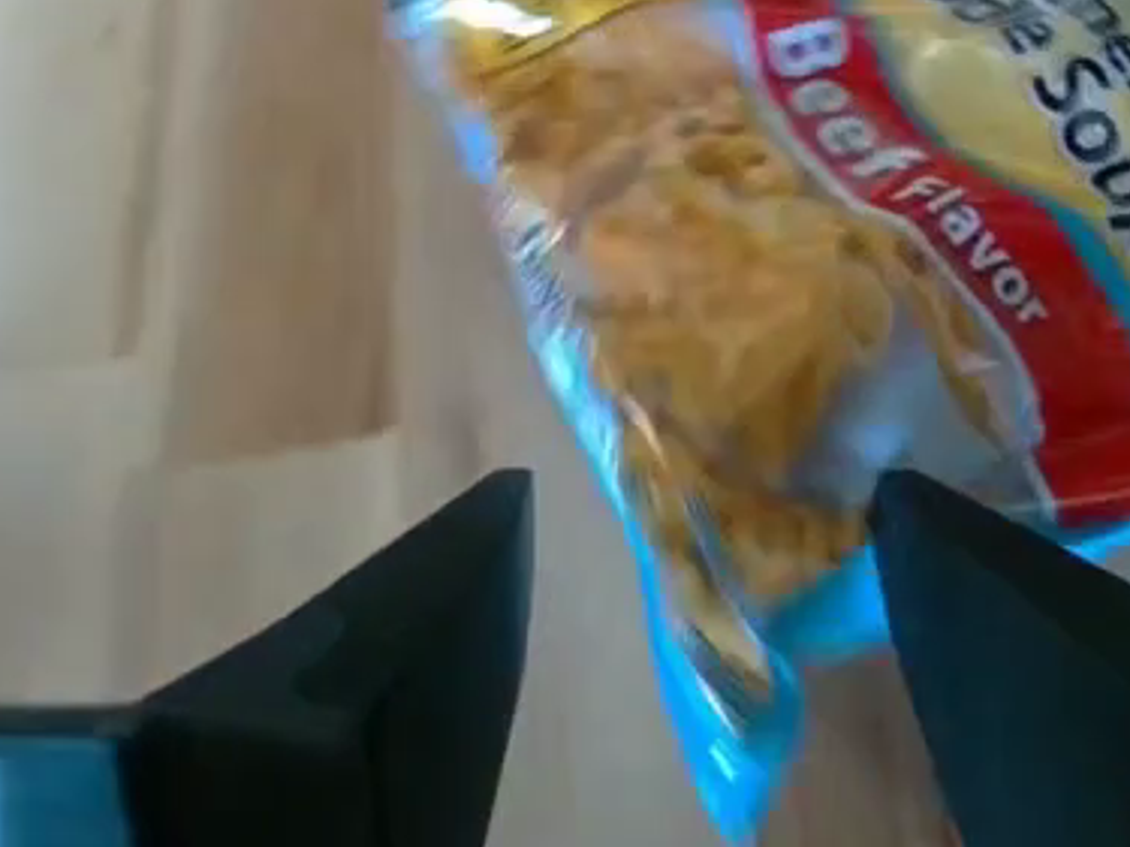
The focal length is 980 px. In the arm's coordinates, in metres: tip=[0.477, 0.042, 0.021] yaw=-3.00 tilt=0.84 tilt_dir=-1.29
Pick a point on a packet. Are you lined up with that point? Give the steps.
Packet: pixel (947, 221)
Spot straight below the gripper: (720, 519)
Error right in the image ≈ 0.028 m
Error up in the image ≈ 0.031 m
Image right, in the arm's axes = (cos(yaw), sin(yaw)) = (cos(-3.00), sin(-3.00)) = (-0.990, -0.141)
Image up, in the arm's axes = (-sin(yaw), cos(yaw)) = (0.141, -0.990)
Move = error right · image right + error up · image up = 0.028 · (-0.990, -0.141) + 0.031 · (0.141, -0.990) = (-0.023, -0.035) m
Target = tip + move = (0.477, 0.042) + (-0.023, -0.035) = (0.454, 0.007) m
Length of the move = √((-0.023)² + (-0.035)²) = 0.042 m
Lined up (within 0.02 m)? 0.042 ≥ 0.02, so no
